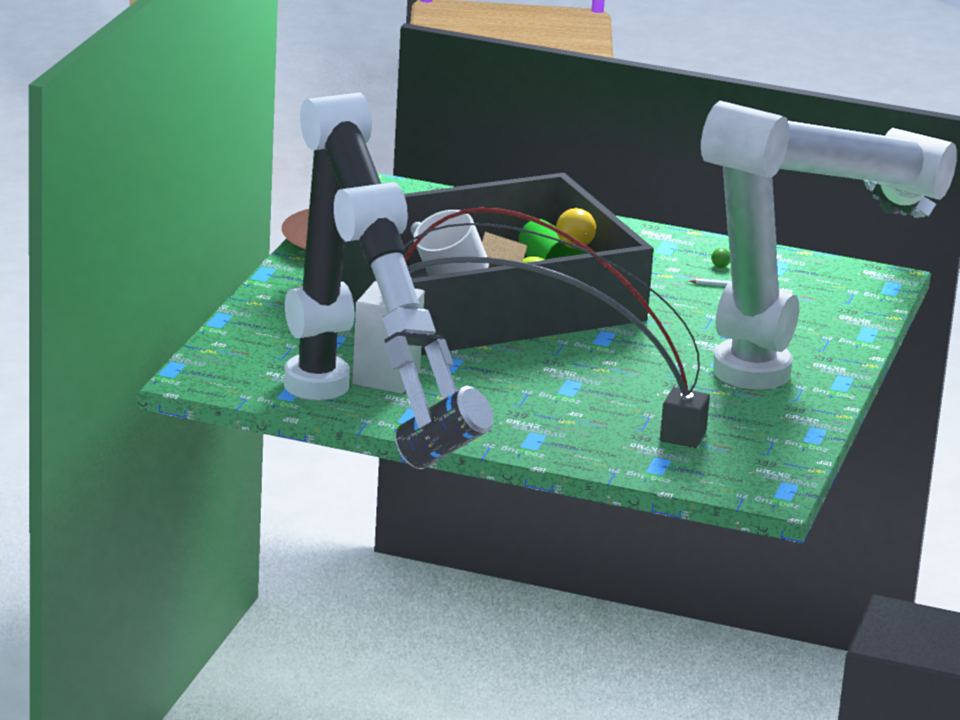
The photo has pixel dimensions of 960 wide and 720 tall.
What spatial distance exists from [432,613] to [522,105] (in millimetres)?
928

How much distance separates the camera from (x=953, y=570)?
20.003 ft

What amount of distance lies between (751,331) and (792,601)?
1.156m

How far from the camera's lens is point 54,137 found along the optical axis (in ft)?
15.046

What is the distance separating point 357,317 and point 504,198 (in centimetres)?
52.7

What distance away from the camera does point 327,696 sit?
5580mm

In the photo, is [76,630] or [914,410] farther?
[914,410]

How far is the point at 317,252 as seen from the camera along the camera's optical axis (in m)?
4.586

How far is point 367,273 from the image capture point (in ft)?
16.080

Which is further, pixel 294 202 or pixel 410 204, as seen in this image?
pixel 294 202

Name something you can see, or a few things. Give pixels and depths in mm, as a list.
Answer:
- can (445, 428): 4290 mm

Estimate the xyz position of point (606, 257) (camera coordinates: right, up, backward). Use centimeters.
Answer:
(18.7, 15.1, -489.8)

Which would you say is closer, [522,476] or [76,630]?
[522,476]

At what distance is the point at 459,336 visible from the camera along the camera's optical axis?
484.4 centimetres

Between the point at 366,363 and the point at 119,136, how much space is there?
1.648 ft

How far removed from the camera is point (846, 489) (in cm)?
568.5

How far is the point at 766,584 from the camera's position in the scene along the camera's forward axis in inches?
228.71

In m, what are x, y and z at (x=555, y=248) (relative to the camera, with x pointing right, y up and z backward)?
(0.117, 0.172, -5.128)
